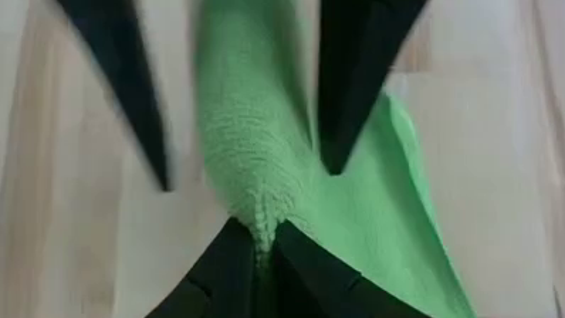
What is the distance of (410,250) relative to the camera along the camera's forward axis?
0.784ft

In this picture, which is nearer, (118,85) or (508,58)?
(118,85)

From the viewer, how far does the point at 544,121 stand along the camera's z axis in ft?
0.845

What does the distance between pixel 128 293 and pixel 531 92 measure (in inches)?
9.48

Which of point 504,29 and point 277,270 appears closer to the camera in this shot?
point 277,270

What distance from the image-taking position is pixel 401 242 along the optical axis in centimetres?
23.9

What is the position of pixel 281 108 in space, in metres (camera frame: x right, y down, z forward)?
(-0.001, -0.013, 0.121)

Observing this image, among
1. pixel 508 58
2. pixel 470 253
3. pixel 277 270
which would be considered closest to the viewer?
pixel 277 270

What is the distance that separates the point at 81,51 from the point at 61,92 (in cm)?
2.9

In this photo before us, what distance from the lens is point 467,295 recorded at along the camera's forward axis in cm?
23.7

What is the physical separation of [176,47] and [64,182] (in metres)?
0.105

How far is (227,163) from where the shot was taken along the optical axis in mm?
107

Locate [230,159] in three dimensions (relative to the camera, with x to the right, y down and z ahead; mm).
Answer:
(-12, 0, 107)

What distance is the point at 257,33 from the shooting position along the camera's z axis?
0.123m

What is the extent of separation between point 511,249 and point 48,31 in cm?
29.5

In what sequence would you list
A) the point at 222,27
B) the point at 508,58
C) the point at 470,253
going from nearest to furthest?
the point at 222,27 < the point at 470,253 < the point at 508,58

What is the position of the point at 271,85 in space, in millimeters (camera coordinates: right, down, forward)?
(-3, -19, 121)

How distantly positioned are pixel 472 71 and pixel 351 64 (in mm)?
167

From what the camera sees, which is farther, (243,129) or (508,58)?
(508,58)

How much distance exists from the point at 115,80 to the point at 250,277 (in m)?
0.061

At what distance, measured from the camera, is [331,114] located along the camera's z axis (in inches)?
5.30

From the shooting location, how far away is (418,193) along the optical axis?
0.810 ft

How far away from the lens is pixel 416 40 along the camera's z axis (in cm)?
27.1
